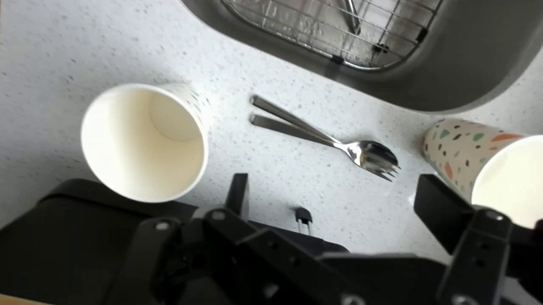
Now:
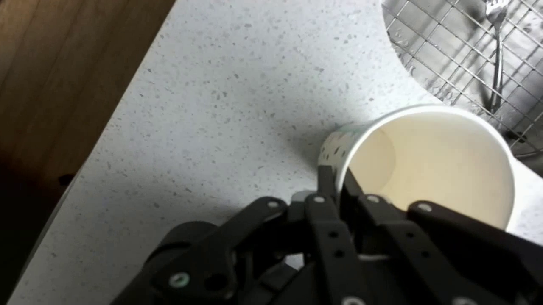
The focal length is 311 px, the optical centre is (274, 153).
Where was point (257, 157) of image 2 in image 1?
hidden
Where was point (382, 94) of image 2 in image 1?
[191, 47]
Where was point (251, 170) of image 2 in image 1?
hidden
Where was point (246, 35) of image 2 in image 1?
[67, 25]
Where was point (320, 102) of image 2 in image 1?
[146, 65]
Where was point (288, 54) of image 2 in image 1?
[106, 32]
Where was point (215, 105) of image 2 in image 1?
[66, 88]
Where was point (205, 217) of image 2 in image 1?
hidden
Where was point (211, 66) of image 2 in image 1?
[50, 57]
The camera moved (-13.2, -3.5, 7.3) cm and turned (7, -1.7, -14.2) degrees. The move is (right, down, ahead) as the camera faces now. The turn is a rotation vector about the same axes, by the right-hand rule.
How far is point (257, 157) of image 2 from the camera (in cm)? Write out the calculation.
In image 1: hidden, so can't triangulate
Depth by eye ≈ 26.2 cm
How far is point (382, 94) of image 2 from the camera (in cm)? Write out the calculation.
In image 1: (191, 47)
Lens distortion: small
Without the rotation = (191, 47) rotated by (-7, 1.7, 14.2) degrees = (226, 73)
Disparity in x = 226 − 382 = -156 px
Pixels from centre = 226 − 274 = -48 px
Depth = (focal length × move right − pixels from centre × move ahead) ÷ disparity = (311 × (-13.2) − (-48) × 7.3) ÷ (-156) = (-4105.2 − (-350.4)) ÷ (-156) = -3754.8 ÷ (-156) = 24.1 cm
